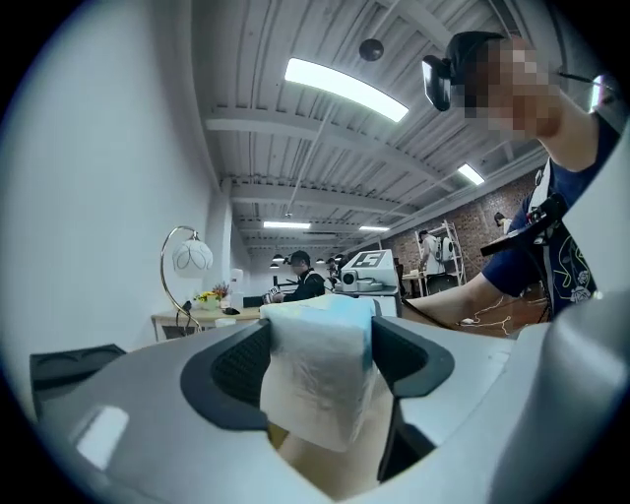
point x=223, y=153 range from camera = 1.9 meters
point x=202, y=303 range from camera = 1.1 meters
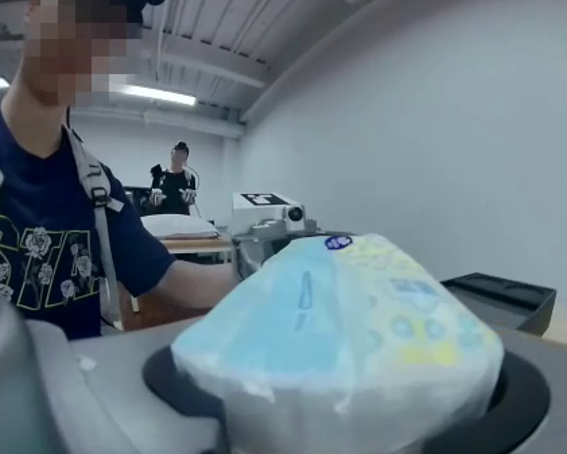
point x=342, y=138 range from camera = 1.4 meters
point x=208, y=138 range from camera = 3.6 meters
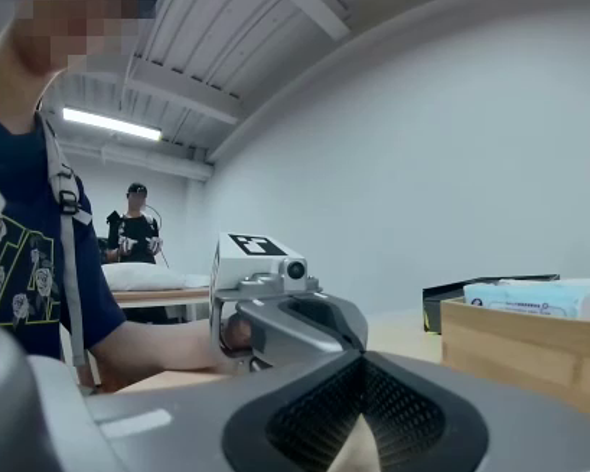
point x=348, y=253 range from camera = 1.4 meters
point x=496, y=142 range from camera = 0.7 meters
